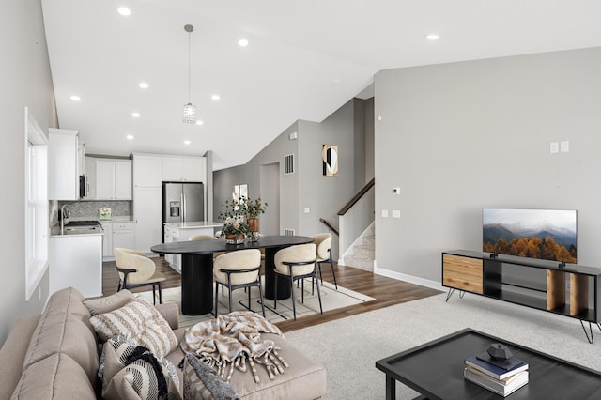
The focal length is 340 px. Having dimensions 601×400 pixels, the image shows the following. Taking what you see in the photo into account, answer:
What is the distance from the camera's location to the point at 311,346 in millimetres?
3158

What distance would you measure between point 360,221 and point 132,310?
224 inches

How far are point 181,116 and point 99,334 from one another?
5526mm

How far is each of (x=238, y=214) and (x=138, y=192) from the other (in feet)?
14.7

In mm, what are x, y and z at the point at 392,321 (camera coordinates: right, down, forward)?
(1014, 1333, 3760)

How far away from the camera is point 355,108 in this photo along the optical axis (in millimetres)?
8234

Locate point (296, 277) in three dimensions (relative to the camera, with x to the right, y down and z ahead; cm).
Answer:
(-5, 90, 400)

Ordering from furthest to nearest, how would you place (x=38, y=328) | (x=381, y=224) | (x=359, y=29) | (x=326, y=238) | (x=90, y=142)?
(x=90, y=142) > (x=381, y=224) > (x=326, y=238) > (x=359, y=29) > (x=38, y=328)

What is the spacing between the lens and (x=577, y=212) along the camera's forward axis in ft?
12.1

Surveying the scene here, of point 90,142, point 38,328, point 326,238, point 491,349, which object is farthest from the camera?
point 90,142

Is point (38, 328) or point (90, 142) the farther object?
point (90, 142)

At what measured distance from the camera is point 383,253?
5.88 metres

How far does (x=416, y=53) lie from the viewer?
4547 millimetres

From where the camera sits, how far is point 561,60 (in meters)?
3.90

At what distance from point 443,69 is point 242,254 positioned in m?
3.91

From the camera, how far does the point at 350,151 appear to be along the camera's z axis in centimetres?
808

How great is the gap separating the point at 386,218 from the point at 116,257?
4.05 meters

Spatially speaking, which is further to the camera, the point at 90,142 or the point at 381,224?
the point at 90,142

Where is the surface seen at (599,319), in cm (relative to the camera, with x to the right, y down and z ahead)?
(284, 114, 325)

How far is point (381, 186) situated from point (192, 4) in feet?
12.6

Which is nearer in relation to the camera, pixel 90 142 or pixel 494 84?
pixel 494 84

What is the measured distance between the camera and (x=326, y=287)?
5199mm

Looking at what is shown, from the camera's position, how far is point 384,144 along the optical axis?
584 centimetres
